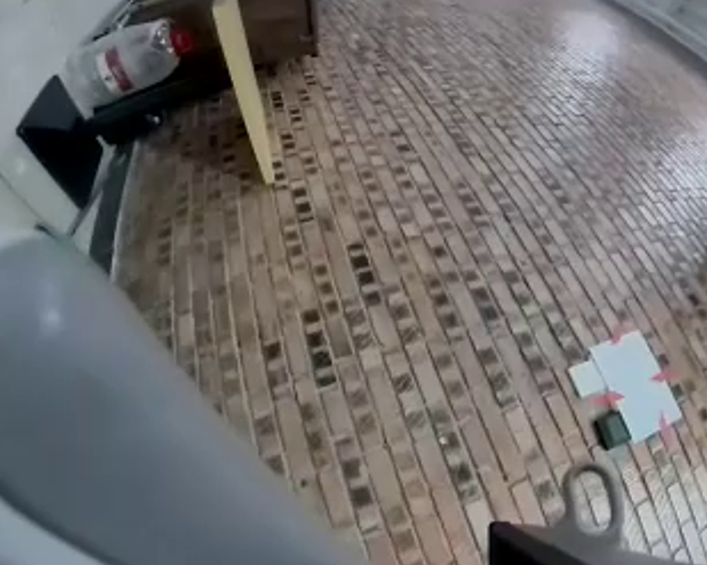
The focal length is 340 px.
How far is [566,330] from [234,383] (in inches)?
34.90

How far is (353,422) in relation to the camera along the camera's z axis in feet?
2.448

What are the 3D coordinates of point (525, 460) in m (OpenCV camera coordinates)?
(0.389, 0.398, 0.650)

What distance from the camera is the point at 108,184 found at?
131.2cm

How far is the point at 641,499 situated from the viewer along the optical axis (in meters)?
0.546

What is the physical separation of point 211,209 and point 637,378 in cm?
141.2

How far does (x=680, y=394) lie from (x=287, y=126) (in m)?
1.674

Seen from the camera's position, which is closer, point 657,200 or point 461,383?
point 461,383

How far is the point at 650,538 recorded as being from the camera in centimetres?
48.7

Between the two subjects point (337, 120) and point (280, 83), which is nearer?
point (337, 120)

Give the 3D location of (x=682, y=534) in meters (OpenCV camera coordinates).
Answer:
(0.821, 0.590, 0.470)

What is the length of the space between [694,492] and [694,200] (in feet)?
4.180

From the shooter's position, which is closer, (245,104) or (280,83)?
(245,104)

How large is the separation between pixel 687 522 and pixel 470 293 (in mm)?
871

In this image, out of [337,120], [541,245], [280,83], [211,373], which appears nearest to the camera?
[211,373]

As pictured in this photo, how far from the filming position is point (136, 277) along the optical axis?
1.048 metres

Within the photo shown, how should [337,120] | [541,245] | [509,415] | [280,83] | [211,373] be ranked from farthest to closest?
1. [280,83]
2. [337,120]
3. [541,245]
4. [211,373]
5. [509,415]

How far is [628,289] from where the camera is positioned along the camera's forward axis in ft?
2.906

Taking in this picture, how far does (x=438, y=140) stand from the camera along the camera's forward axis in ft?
4.309

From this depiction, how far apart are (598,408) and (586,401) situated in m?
0.037

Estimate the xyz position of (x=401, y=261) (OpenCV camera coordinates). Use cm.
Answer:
(13.5, -6.1, 99.0)

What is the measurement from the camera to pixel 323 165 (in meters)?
1.256

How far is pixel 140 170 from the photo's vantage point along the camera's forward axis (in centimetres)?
136.5
